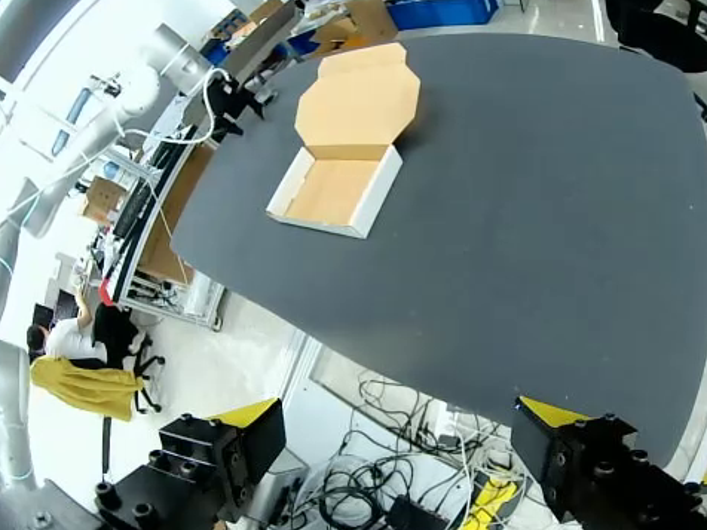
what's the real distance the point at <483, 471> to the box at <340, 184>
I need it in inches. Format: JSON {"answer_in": 36.8}
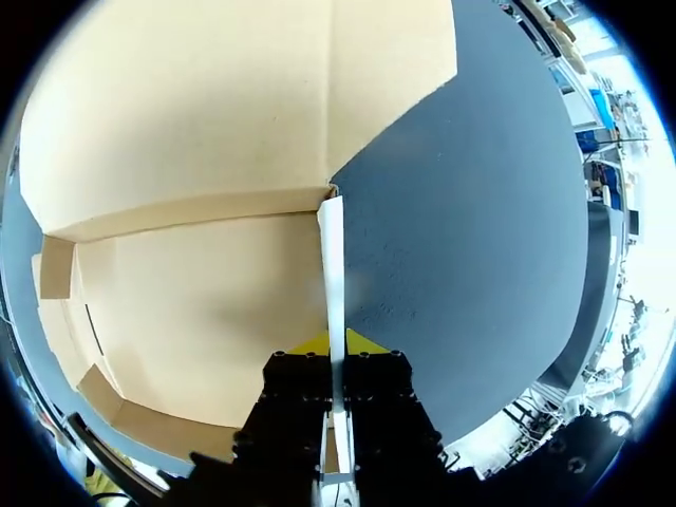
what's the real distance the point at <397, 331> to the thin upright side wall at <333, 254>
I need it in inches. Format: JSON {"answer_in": 3.0}
